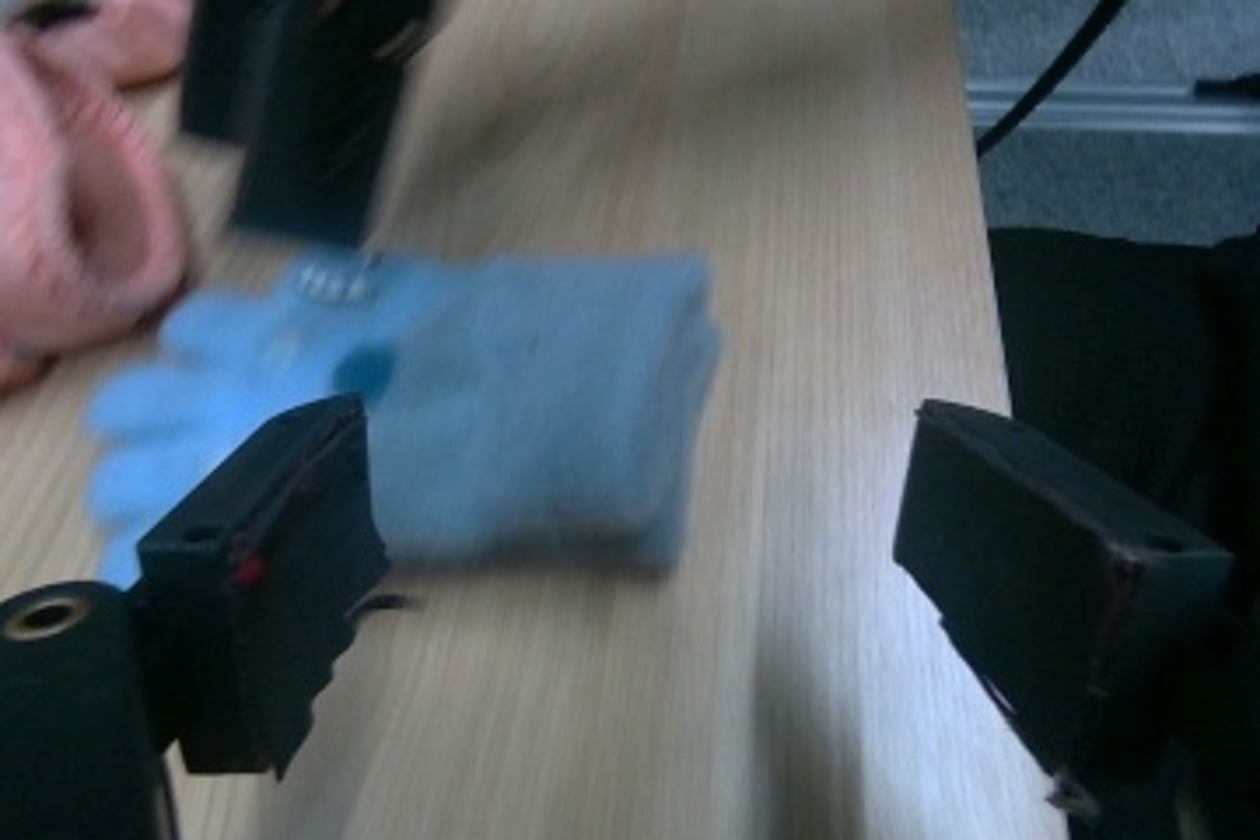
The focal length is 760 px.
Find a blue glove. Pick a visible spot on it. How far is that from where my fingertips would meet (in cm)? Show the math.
Where the fingertips would meet: pixel (632, 470), depth ≈ 11.4 cm
Blue glove: pixel (526, 411), depth ≈ 14.8 cm
Ahead = object depth - fingertip depth = 14.8 - 11.4 = 3.4 cm
Right of the fingertips ≈ -1.7 cm
Down from the fingertips ≈ -0.9 cm
Total distance = √(ahead² + right² + down²) = √(3.4² + (-1.7)² + (-0.9)²) = 3.9 cm
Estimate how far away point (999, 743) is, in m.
0.12
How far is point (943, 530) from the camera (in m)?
0.09
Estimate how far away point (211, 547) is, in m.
0.07
